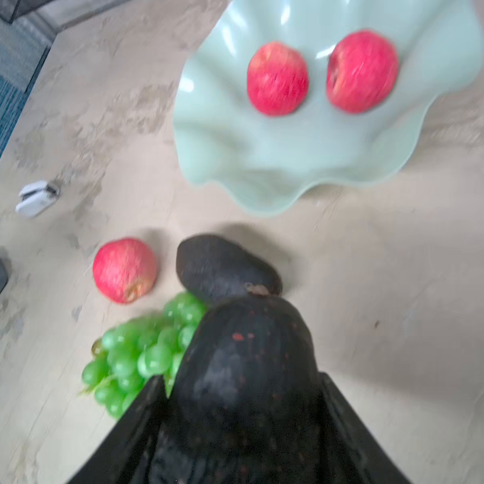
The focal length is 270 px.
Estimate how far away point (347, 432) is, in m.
0.068
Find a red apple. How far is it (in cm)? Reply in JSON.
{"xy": [364, 57], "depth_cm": 20.2}
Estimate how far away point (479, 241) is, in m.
0.181
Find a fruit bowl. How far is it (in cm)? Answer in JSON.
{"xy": [267, 158], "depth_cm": 26.8}
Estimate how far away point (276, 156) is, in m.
0.265
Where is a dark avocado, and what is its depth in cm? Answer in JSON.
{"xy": [222, 273], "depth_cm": 20.0}
